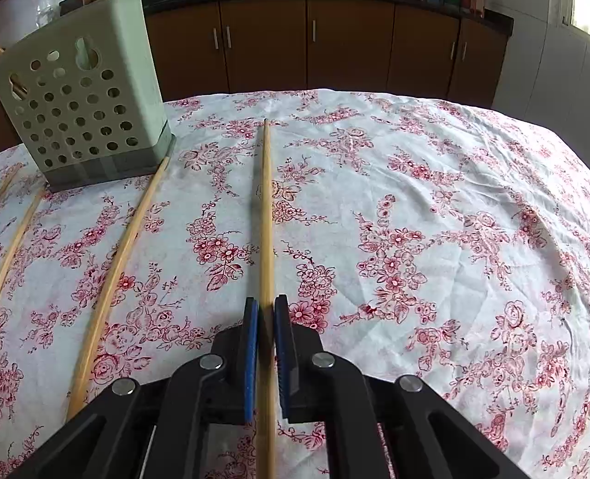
Estimate how far from the lens the point at <177, 18> is. Use centimetres. No need to be exact. 89 centimeters.
Range to the point at <431, 141> in centimetres? No need to be exact. 24 centimeters.
Which has the larger distance to the camera, the pale green perforated holder @ <83, 112> or the point at <102, 313>? The pale green perforated holder @ <83, 112>.
